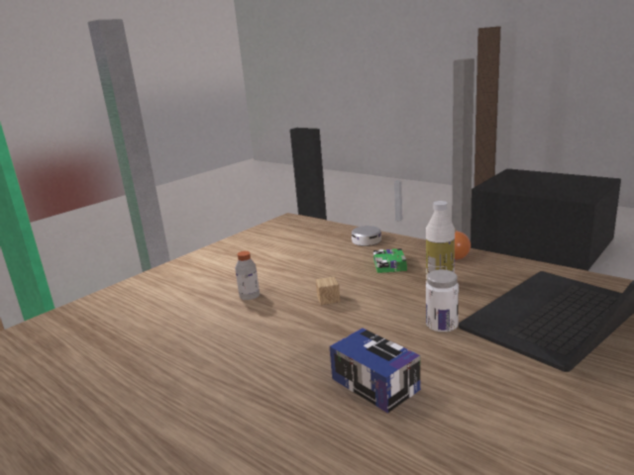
The estimated depth of the jar at column 442, row 301 from the camera is 0.987 metres.
The estimated depth of the can at column 366, row 236 from the camera is 1.458 metres.
The estimated depth of the cube at column 328, row 290 from the camera is 1.155 metres.
The estimated depth of the bottle at column 247, row 276 from the camera is 1.200 metres.
The estimated depth of pixel column 586, row 314 from the camera is 1.016 metres.
The estimated depth of pixel column 538, row 315 from the camera is 1.026 metres.
The distance between the lens and pixel column 437, row 224 is 1.135 metres.
The distance from the camera to pixel column 202, row 318 comes out to 1.155 metres.
